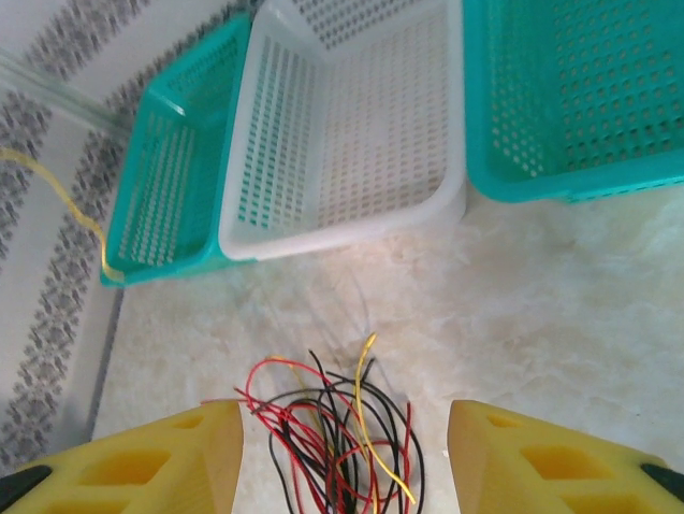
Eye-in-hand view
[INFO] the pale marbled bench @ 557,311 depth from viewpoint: 0.321 metres
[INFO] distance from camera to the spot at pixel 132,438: 0.072 metres
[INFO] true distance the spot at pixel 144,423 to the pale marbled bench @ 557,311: 0.570 metres
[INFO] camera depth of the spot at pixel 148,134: 0.669 metres
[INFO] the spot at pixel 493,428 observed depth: 0.075 metres
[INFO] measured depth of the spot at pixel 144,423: 0.606 metres
